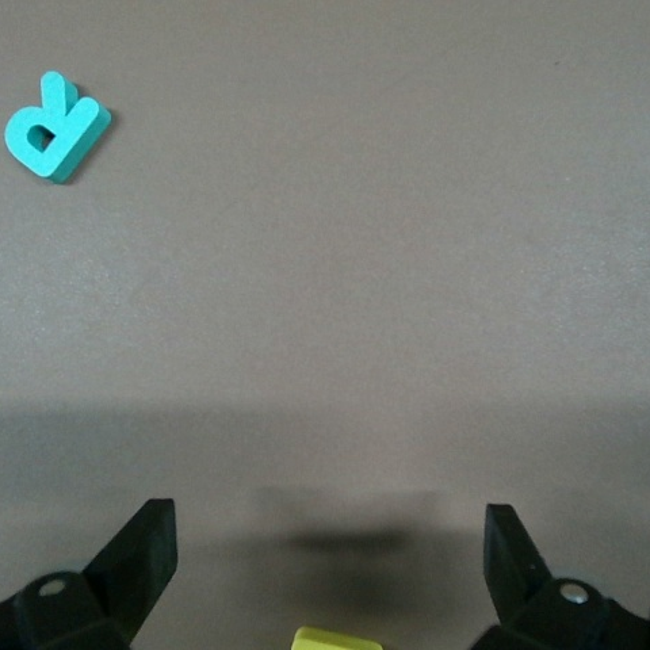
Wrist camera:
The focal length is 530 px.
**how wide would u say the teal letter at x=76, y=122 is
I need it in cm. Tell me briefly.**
roughly 2.6 centimetres

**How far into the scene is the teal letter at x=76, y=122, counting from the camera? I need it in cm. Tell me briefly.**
Its depth is about 18.7 centimetres.

